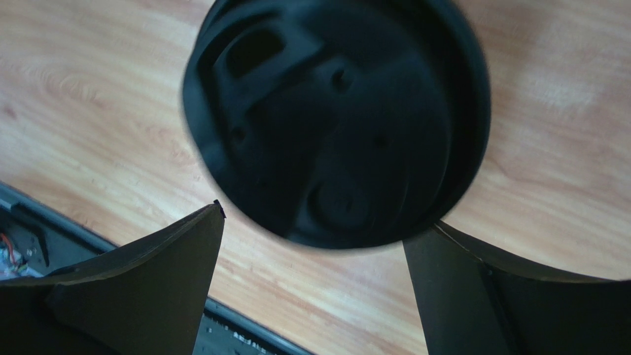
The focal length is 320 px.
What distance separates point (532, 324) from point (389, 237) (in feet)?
0.12

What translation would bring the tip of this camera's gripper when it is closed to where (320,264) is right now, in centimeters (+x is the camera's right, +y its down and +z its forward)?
(0.8, 5.3, 10.2)

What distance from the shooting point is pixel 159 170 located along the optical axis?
0.27 meters

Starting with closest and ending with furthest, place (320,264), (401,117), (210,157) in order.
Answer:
(401,117) < (210,157) < (320,264)

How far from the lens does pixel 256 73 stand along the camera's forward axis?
3.11 inches

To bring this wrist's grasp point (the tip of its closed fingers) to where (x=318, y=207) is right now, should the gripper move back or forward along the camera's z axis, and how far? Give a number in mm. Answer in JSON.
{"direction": "back", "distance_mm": 58}

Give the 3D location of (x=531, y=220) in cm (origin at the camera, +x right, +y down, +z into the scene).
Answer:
(12.3, 2.4, 17.6)

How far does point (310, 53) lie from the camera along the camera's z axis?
7.2cm

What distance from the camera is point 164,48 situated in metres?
0.21

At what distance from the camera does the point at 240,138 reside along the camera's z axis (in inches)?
3.50

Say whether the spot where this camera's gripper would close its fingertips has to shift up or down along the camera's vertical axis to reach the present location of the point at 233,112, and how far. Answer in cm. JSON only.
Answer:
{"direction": "up", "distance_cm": 3.4}

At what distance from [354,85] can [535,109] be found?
0.409 ft

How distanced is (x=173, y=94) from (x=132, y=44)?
0.04 metres

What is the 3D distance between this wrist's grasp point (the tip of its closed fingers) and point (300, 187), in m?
0.06

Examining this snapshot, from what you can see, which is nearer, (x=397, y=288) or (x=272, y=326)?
(x=397, y=288)

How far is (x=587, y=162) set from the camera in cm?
15.3

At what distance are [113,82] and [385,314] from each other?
0.28 metres

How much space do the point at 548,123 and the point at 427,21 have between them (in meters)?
0.12

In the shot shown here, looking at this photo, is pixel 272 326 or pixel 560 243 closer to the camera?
pixel 560 243

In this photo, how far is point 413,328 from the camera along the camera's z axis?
249mm

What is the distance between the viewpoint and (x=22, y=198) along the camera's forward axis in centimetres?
38.3

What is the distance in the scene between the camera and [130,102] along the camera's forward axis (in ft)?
0.80

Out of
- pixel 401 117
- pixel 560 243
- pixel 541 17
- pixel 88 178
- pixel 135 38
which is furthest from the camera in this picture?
pixel 88 178

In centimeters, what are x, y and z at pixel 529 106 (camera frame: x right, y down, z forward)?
(10.4, -3.3, 15.0)

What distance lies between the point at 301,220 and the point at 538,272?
0.198ft

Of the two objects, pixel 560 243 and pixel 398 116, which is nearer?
pixel 398 116

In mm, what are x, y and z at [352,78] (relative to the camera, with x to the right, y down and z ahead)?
(9, -22, 72)
